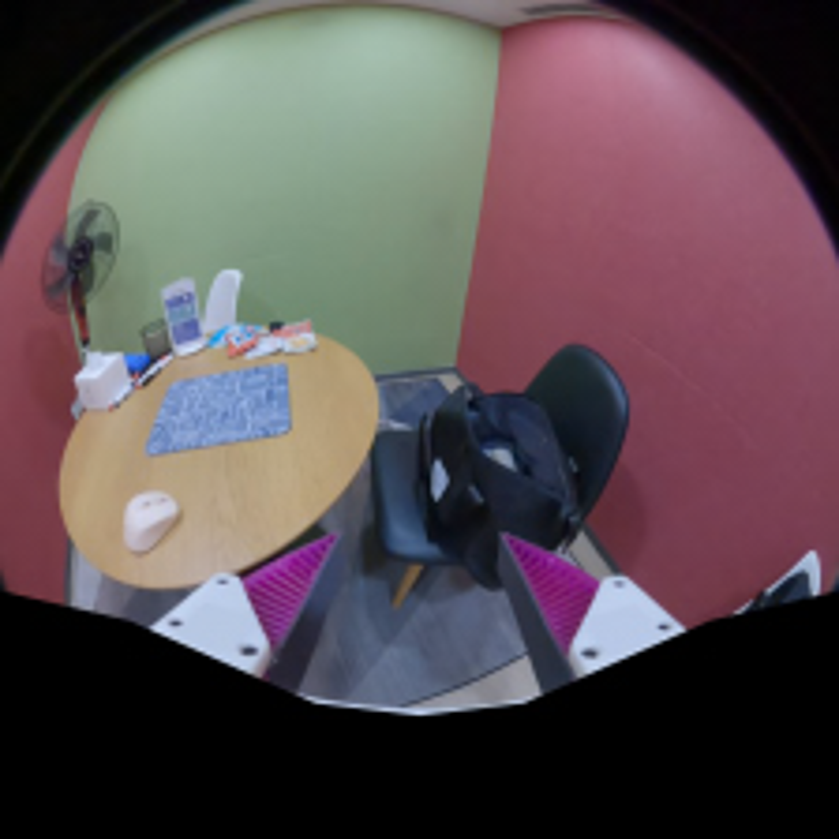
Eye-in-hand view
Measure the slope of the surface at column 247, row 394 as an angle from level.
approximately 1 degree

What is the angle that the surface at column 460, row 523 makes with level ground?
approximately 84 degrees

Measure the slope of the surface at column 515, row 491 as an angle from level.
approximately 72 degrees

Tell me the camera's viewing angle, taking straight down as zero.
approximately 52 degrees

